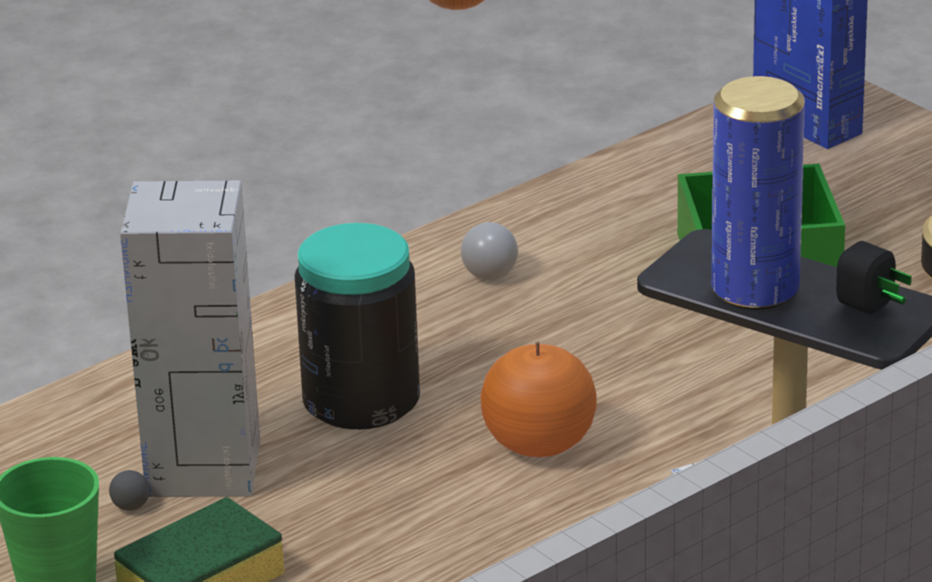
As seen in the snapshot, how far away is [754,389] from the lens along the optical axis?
227.1 cm

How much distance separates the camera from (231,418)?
2.143 metres

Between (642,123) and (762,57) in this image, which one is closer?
(762,57)

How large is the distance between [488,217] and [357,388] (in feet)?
1.029

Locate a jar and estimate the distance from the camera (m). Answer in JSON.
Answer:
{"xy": [357, 326], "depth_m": 2.192}

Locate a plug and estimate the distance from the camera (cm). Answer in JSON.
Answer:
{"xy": [869, 278], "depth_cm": 191.9}

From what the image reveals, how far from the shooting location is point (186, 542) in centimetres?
207.6

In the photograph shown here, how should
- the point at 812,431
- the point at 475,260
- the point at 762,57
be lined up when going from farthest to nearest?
1. the point at 762,57
2. the point at 475,260
3. the point at 812,431

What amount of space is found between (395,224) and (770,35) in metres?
1.420

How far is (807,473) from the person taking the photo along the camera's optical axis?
172.9 centimetres

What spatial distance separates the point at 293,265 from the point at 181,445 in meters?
1.723

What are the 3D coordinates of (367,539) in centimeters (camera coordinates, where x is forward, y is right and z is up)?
(212.9, -6.5, -16.3)

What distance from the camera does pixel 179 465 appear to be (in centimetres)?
216.4

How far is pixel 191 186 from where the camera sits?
2.122 m

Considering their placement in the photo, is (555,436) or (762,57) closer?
(555,436)

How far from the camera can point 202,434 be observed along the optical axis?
2.150m

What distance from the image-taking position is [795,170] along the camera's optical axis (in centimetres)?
190.5

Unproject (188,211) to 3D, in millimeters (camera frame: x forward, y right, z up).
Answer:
(2094, -179, 51)

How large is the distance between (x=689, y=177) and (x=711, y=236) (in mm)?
411
